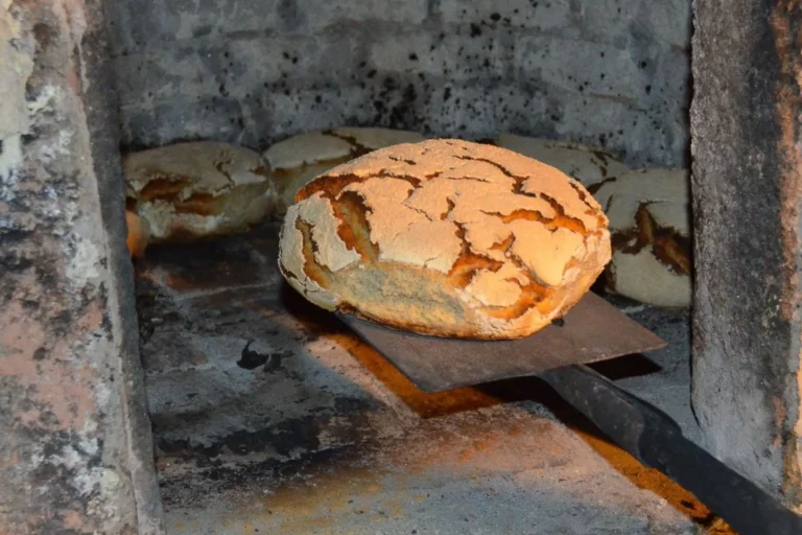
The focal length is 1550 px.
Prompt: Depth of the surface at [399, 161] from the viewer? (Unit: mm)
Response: I'd estimate 1400 millimeters.

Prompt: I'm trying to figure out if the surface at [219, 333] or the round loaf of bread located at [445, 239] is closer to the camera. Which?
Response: The round loaf of bread located at [445, 239] is the nearer one.

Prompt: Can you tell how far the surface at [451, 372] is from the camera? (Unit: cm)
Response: The camera is 123.5 centimeters from the surface at [451, 372].

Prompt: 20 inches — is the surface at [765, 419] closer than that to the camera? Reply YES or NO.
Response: NO.

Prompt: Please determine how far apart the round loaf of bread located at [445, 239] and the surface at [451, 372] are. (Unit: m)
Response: The distance is about 0.129 meters.

